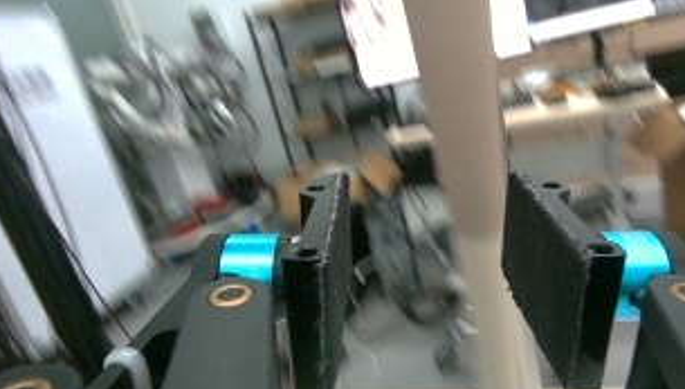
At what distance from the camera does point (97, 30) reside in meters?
3.012

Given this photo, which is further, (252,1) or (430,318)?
(252,1)

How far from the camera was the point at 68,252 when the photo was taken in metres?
1.354

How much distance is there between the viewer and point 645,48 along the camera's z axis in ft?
6.567

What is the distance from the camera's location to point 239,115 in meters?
3.175

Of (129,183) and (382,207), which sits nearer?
(382,207)

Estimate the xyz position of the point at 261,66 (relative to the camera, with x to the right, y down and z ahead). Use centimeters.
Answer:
(-49.2, -79.0, 305.9)

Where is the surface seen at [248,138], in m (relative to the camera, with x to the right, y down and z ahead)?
(-0.605, -0.365, 3.230)

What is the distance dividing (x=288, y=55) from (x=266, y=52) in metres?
0.137

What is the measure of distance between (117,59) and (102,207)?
2.816ft

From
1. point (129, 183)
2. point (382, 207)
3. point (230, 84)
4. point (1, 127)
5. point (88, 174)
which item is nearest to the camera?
point (1, 127)

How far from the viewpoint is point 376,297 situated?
6.107ft

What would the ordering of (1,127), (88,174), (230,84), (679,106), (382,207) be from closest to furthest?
(1,127) → (679,106) → (382,207) → (88,174) → (230,84)

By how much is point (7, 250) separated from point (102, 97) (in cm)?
101.6

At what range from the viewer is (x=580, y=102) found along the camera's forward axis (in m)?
1.335

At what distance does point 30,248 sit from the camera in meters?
1.298

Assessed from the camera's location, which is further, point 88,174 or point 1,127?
point 88,174

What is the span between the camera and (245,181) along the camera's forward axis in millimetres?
3138

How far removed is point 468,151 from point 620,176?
174.6cm

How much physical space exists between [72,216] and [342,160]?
4.581ft

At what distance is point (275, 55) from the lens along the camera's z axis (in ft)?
9.946

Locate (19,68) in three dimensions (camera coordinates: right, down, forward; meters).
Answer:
(-1.243, -0.486, 1.974)

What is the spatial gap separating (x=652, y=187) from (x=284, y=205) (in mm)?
1823
